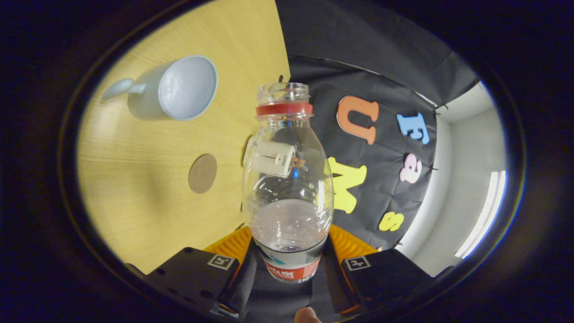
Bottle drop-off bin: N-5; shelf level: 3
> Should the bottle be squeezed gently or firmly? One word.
Gently
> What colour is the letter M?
The letter M is yellow.
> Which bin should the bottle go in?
The bottle should go in bin N-5.
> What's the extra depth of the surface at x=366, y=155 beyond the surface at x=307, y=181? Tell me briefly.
Close to 74.9 cm.
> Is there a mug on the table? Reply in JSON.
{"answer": "yes"}
